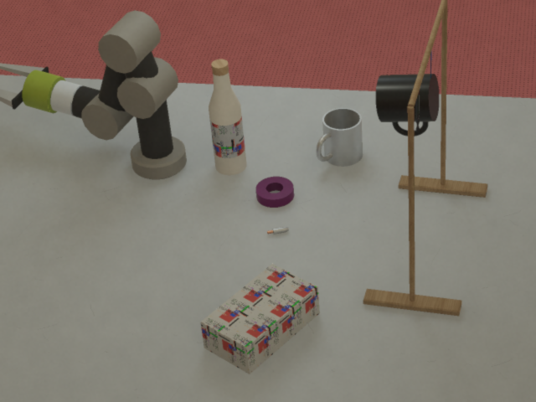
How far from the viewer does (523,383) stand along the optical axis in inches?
80.95

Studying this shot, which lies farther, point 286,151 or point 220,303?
point 286,151

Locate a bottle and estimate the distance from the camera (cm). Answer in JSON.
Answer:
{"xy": [226, 123], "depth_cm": 245.7}

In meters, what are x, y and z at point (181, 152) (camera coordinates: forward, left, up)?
(2.542, 0.165, 0.093)

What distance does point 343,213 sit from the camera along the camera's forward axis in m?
2.42

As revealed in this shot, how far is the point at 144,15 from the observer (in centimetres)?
241.6

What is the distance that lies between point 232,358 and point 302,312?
14.0 centimetres

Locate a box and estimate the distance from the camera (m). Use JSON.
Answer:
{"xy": [260, 318], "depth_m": 2.127}

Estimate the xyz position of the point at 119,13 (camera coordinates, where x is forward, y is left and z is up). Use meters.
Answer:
(4.486, 0.500, 0.629)

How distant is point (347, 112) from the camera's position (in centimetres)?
253.3

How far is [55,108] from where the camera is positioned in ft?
8.46

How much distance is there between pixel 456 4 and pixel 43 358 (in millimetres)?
2567

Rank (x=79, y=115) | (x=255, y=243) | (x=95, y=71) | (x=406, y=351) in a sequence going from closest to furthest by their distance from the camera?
1. (x=406, y=351)
2. (x=255, y=243)
3. (x=79, y=115)
4. (x=95, y=71)

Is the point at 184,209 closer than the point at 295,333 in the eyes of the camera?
No

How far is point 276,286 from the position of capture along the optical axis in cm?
218.4

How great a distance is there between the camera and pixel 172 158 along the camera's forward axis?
8.292ft

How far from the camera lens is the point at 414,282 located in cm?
217.8

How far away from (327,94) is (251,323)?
74.6 cm

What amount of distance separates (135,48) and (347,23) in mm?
2043
